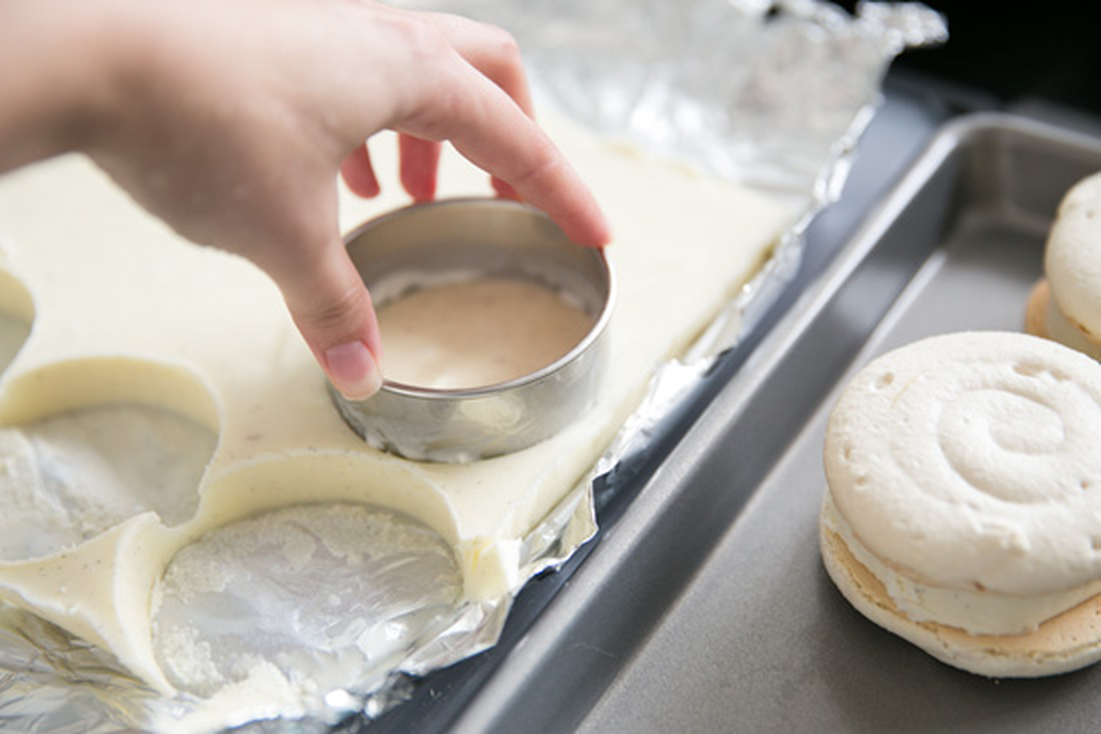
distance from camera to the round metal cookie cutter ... 431 mm.
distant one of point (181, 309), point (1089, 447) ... Point (181, 309).
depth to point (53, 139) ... 292 mm.
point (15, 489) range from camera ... 400 mm.
